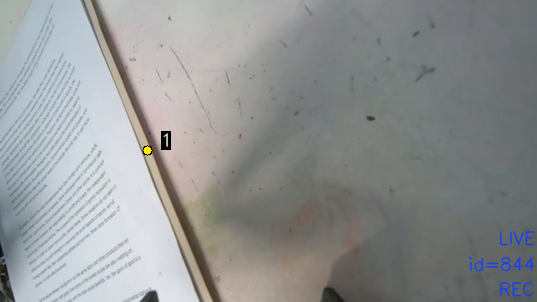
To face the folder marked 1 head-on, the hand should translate 5.0 centimetres to the left and 2.8 centimetres up.
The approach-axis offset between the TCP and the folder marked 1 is 7.0 centimetres.
